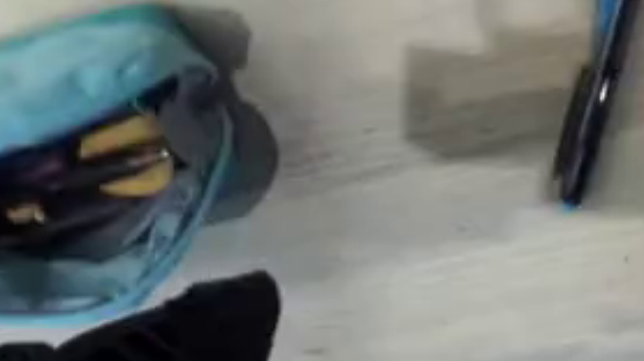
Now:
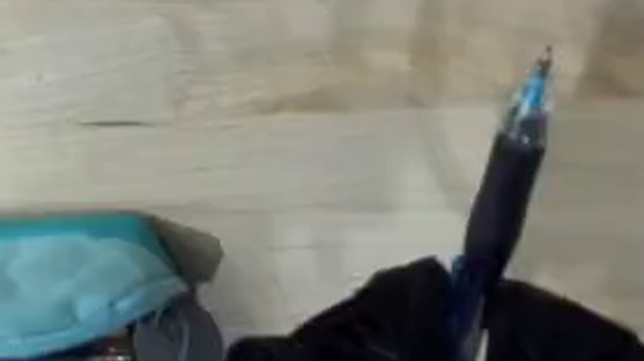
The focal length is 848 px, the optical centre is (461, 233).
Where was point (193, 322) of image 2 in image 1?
[236, 119]
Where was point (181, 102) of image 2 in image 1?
out of view
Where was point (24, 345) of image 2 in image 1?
[28, 126]
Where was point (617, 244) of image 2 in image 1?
out of view
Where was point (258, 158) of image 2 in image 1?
out of view
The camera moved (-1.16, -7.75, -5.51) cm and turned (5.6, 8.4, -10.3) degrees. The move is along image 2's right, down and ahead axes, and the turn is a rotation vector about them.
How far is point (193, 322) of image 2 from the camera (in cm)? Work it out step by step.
Match in image 1: (236, 119)
Lens distortion: small
With the camera's turn undone = (236, 119) rotated by (-5.6, -8.4, 10.3) degrees = (118, 147)
Disparity in y = 147 − 322 = -175 px
Pixels from centre = 147 − 233 = -86 px
Depth = (focal length × move down − pixels from centre × move ahead) / disparity = (848 × (-7.75) − (-86) × (-5.51)) / (-175) = (-6572 − 473.86) / (-175) = -7045.86 / (-175) = 40.3 cm
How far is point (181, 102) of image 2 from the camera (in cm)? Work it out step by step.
Match in image 1: out of view, so can't triangulate
Depth ≈ 37.6 cm
